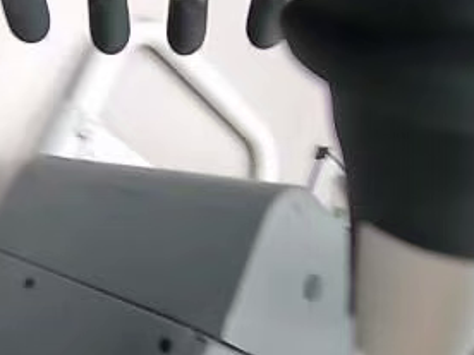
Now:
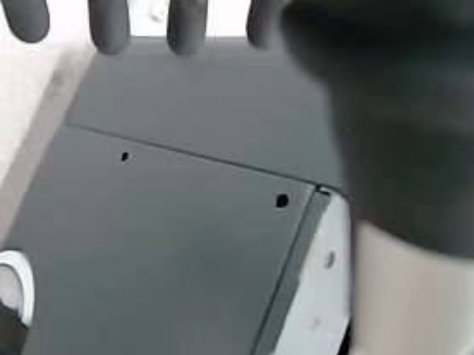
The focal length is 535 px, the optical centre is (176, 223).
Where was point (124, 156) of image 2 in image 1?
[29, 283]
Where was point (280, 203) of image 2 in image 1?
[163, 347]
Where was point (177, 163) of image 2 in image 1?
[74, 295]
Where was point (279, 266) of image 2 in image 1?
out of view
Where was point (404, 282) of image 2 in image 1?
on the gripper
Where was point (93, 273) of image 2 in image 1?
out of view
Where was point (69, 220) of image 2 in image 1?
out of view
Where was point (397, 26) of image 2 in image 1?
on the gripper
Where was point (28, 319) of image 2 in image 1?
out of view
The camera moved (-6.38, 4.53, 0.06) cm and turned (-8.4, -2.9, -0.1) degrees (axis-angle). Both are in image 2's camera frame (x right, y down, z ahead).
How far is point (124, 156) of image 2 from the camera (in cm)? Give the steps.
Same point in image 1: (29, 283)
Lens distortion: small
With the camera's turn undone = (29, 283) rotated by (8.4, 2.9, 0.1) degrees = (58, 204)
Shift in x = 58 - 124 = -66 px
Pixels from centre = 58 - 176 = -118 px
Depth = (focal length × move right - pixels from centre × move ahead) / shift = (535 × (-6.38) - (-118) × 0.06) / (-66) = (-3413.3 - (-7.08)) / (-66) = -3406.22 / (-66) = 51.6 cm
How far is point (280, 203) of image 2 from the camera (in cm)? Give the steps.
Same point in image 1: (163, 347)
Lens distortion: small
With the camera's turn undone = (163, 347) rotated by (8.4, 2.9, 0.1) degrees = (190, 266)
Shift in x = 190 - 280 = -90 px
Pixels from centre = 190 - 176 = 14 px
Depth = (focal length × move right - pixels from centre × move ahead) / shift = (535 × (-6.38) - 14 × 0.06) / (-90) = (-3413.3 - 0.84) / (-90) = -3414.14 / (-90) = 37.9 cm
